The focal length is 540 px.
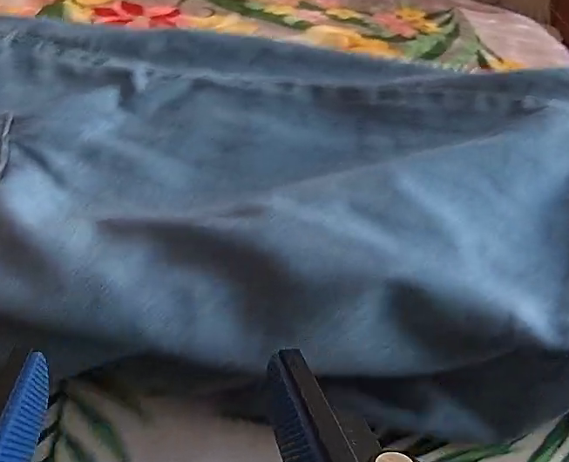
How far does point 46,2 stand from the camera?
1071 mm

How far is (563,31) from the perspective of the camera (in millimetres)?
1810

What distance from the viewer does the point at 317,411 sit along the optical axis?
0.310ft

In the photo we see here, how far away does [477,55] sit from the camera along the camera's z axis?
114.6cm

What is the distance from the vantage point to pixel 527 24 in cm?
136.9

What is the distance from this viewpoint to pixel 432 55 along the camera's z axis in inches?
43.59

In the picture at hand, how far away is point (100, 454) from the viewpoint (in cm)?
18.2

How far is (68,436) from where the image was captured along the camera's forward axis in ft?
0.609
